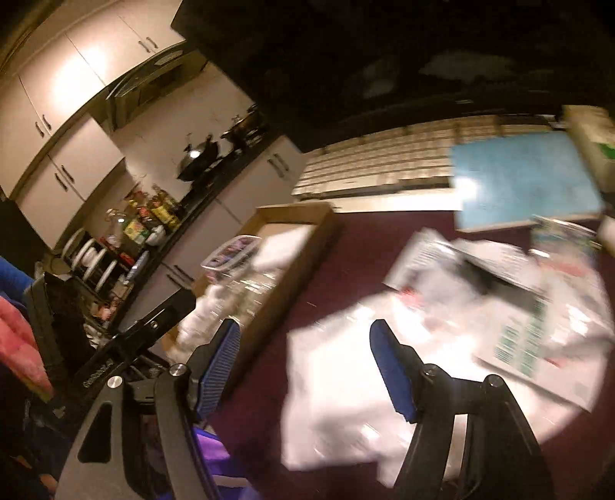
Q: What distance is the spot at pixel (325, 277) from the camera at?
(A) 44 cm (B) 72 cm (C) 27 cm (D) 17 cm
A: (C)
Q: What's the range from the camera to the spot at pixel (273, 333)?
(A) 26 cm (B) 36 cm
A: (A)
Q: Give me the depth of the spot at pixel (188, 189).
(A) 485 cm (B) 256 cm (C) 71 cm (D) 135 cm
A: (D)
